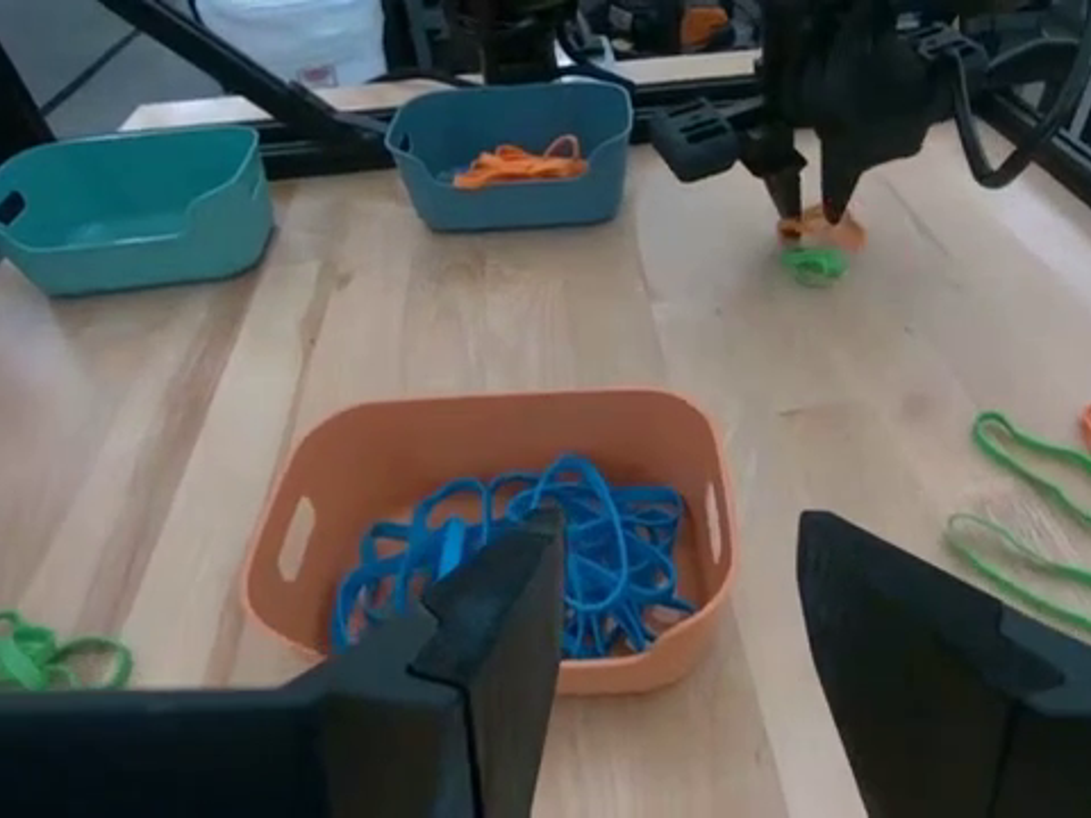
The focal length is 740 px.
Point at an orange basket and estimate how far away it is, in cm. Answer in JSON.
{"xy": [394, 446], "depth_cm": 29.2}
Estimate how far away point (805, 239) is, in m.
0.459
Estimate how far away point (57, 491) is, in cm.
33.5
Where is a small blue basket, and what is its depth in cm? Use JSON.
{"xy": [455, 123], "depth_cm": 52.0}
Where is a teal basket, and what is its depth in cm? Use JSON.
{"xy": [126, 212], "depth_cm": 50.0}
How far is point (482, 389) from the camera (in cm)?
37.4
